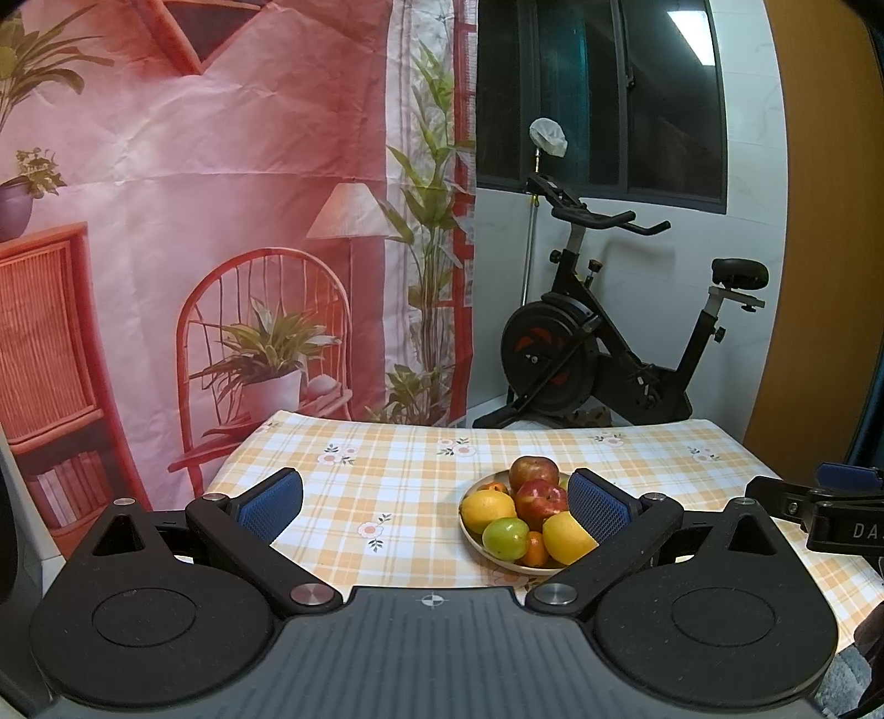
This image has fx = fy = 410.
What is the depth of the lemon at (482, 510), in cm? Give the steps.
True size ≈ 6.0 cm
Endpoints: (463, 520), (510, 496)
Size in pixels = √((510 - 463)² + (520 - 496)²) = 53 px
Depth = focal length · true size / size in pixels = 410 · 6.0 / 53 = 46.4 cm
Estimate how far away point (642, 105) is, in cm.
136.7
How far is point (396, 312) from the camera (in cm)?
103.0
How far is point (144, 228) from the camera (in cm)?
49.4
